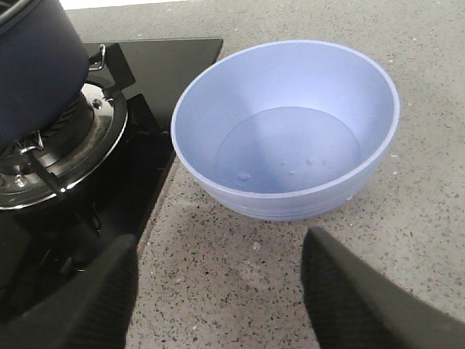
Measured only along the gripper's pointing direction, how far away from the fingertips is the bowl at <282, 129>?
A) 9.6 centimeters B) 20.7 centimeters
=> B) 20.7 centimeters
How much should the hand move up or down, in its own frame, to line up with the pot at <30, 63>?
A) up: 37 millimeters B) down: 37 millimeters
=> A) up: 37 millimeters
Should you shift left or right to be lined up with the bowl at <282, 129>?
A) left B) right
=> B) right
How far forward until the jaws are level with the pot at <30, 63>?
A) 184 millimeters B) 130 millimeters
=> A) 184 millimeters
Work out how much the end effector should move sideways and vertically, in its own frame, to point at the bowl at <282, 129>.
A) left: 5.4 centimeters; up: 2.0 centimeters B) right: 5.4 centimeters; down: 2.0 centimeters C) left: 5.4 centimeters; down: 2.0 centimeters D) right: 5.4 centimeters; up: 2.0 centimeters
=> B) right: 5.4 centimeters; down: 2.0 centimeters
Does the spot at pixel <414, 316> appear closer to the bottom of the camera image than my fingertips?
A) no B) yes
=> B) yes
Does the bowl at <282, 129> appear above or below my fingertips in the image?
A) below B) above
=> B) above
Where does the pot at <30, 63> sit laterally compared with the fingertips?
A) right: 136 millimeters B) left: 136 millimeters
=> B) left: 136 millimeters
